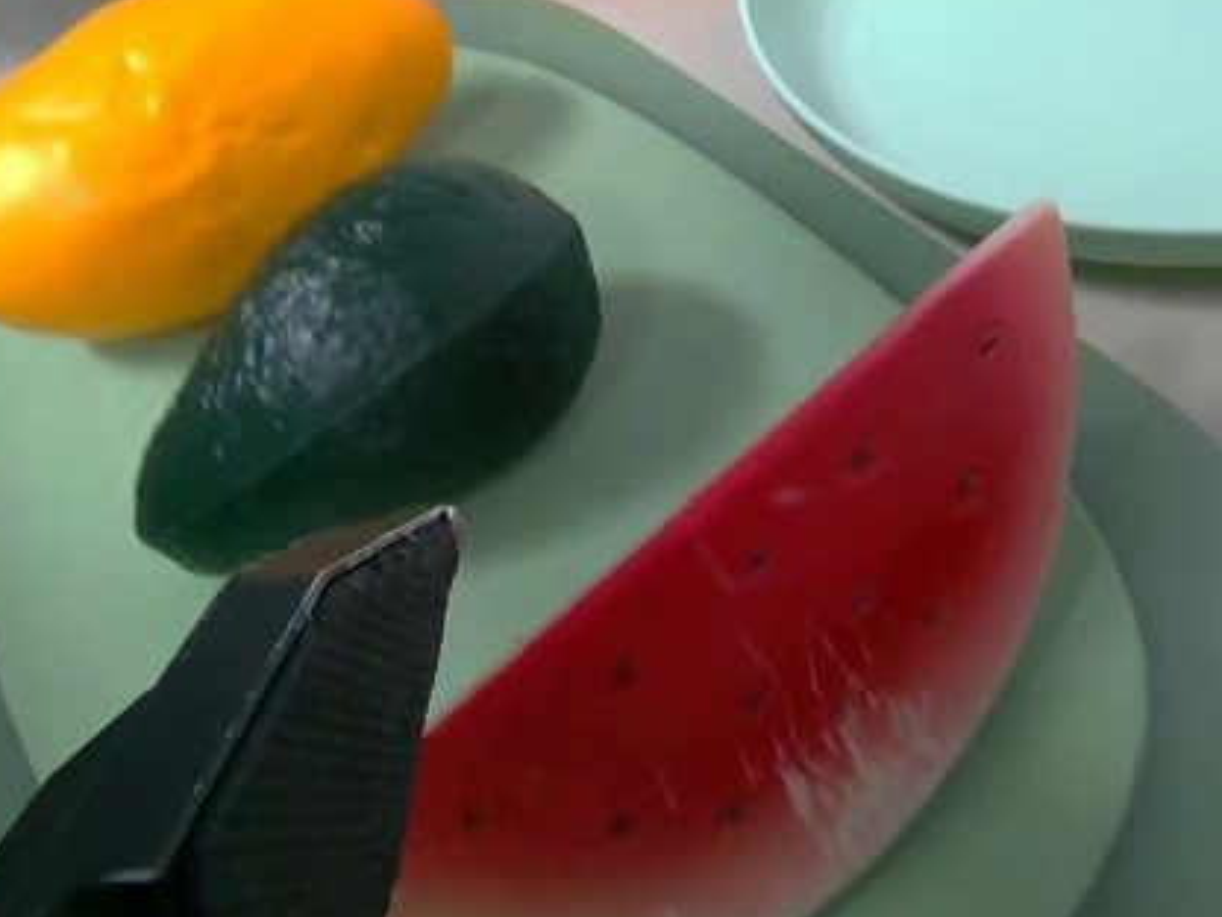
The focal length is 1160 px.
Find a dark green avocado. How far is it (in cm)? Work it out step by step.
Location: (409, 345)
Opposite edges: (186, 567), (552, 201)
Size in pixels = sqrt((552 - 186)^2 + (567 - 201)^2) = 518 px
Real size ≈ 8.4 cm
Depth = focal length * real size / size in pixels = 1160 * 8.4 / 518 = 18.8 cm
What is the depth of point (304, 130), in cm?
22.4
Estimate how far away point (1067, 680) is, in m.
0.17
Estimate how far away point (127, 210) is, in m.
0.21
